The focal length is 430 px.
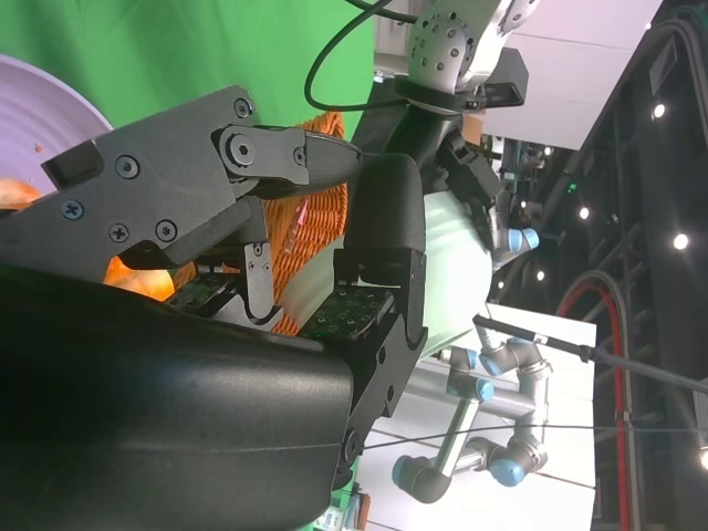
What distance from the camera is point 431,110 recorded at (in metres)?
0.334

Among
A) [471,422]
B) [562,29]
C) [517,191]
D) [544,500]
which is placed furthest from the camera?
[517,191]

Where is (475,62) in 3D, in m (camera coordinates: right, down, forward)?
(0.084, -0.145, 0.308)

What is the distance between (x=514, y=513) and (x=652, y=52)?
4.885 metres

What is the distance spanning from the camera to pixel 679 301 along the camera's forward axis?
355.9 centimetres

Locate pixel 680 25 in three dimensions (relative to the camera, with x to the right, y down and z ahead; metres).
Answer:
(2.834, -2.098, 3.758)

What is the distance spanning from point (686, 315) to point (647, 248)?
3.218 feet

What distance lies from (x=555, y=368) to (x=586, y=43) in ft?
5.627

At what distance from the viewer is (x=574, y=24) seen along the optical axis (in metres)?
2.201

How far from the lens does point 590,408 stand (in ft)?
6.203

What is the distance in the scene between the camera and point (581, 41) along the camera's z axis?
2.265 metres

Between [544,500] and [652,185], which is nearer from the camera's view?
[544,500]

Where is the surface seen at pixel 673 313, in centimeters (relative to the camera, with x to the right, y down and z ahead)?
(265.7, 41.7, 360.0)

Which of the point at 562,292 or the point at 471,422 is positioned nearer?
the point at 471,422

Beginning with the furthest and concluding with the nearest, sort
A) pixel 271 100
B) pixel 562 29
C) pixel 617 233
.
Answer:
pixel 617 233 > pixel 562 29 > pixel 271 100

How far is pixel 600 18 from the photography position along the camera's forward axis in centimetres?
215.6

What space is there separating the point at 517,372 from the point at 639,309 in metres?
3.227

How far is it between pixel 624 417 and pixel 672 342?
75.6cm

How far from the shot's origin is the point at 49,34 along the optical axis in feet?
0.688

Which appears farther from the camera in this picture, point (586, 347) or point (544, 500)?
point (544, 500)

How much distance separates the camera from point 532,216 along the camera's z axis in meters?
5.671

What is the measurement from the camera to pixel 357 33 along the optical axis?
2.500 ft

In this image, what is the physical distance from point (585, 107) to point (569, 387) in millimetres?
1705
